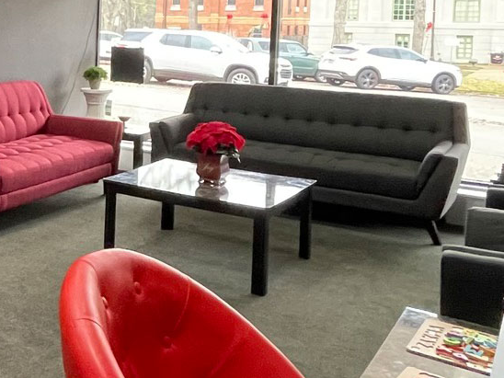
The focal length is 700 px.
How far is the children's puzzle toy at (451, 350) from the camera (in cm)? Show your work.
Edge pixels: (411, 339), (493, 361)
Real size: about 24.1 cm
Apparent size = sqrt((493 - 411)^2 + (361 - 339)^2) = 85 px
Distance = focal length * real size / apparent size = 700 * 24.1 / 85 = 198.5 cm
